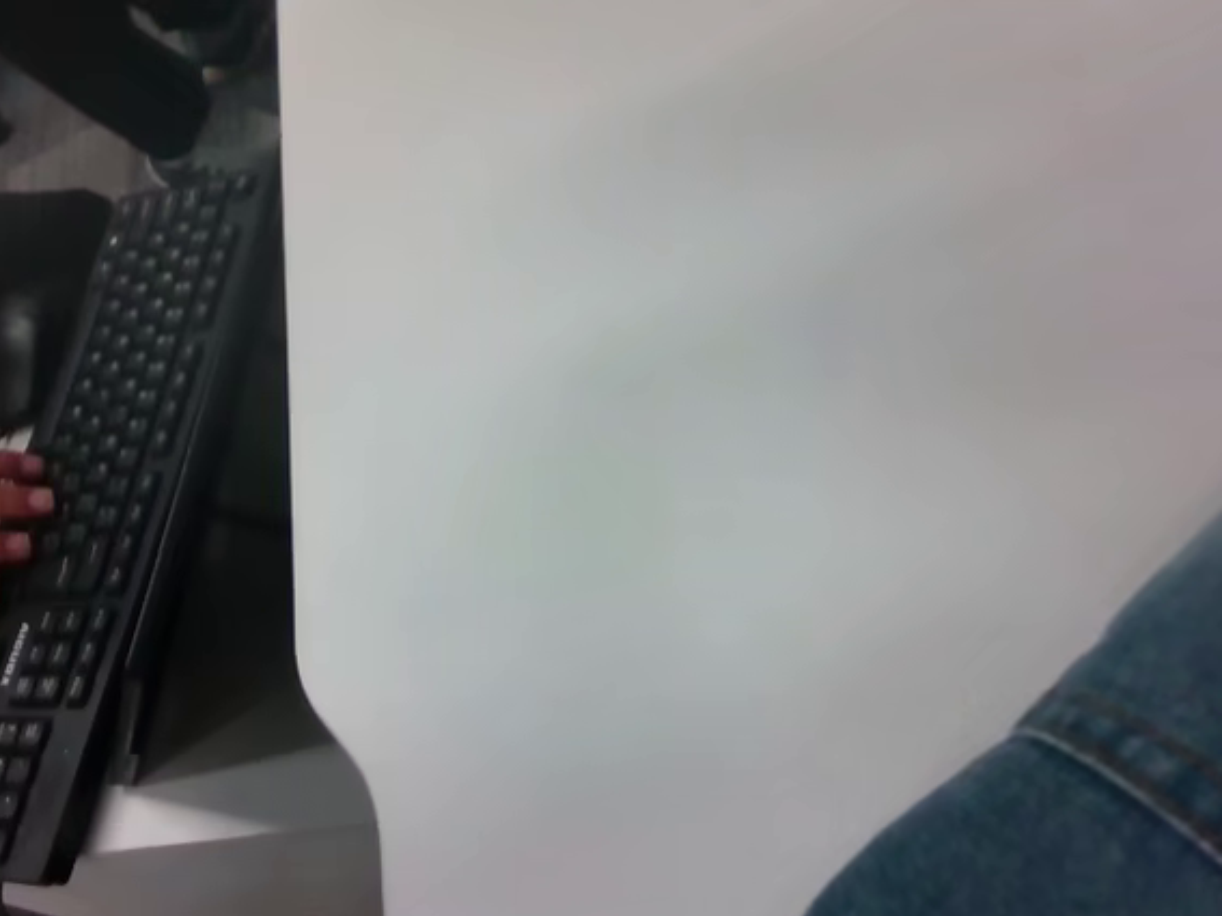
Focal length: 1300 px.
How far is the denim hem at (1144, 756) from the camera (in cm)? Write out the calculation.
Physical span: about 1.4 cm
Opposite edges: (1123, 790), (1162, 730)
Span in the image = sqrt((1162 - 1123)^2 + (790 - 730)^2) = 72 px
Depth = focal length * physical span / span in the image = 1300 * 1.4 / 72 = 25.3 cm
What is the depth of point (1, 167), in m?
2.337
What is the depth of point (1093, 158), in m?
0.326
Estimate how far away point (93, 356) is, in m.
0.768
